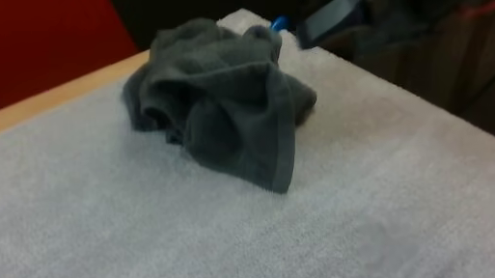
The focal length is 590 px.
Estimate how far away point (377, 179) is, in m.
0.54
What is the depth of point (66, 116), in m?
0.57
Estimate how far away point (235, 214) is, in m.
0.50
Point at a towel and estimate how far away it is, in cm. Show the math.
Position in the image: (211, 87)
Opposite edges: (145, 64), (301, 121)
Size in pixels = sqrt((301 - 145)^2 + (121 - 64)^2) = 166 px
Real size ≈ 16.4 cm
Distance = focal length * real size / size in pixels = 590 * 16.4 / 166 = 58.3 cm
